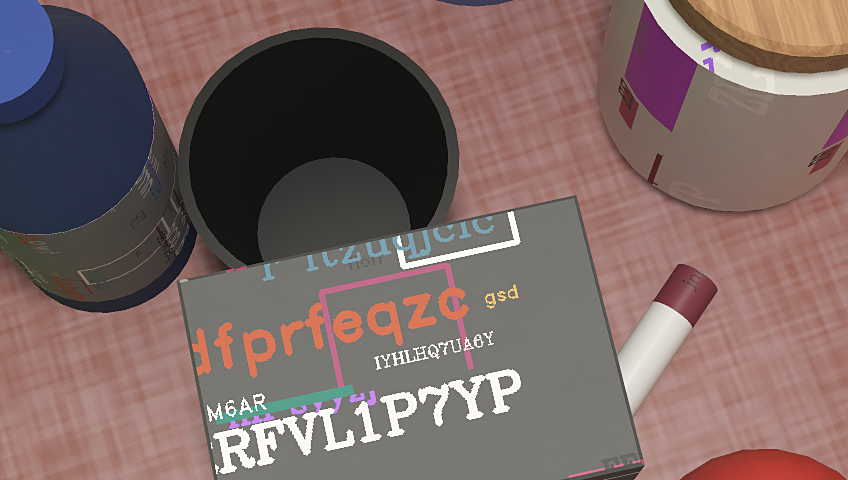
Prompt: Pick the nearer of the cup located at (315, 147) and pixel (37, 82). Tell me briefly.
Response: Pixel (37, 82), by the look of it.

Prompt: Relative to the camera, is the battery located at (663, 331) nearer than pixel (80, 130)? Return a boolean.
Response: False

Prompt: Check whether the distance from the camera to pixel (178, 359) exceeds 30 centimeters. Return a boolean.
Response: True

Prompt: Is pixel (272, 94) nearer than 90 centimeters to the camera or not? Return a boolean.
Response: True

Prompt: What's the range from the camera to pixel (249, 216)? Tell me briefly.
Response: Close to 54.4 centimeters.

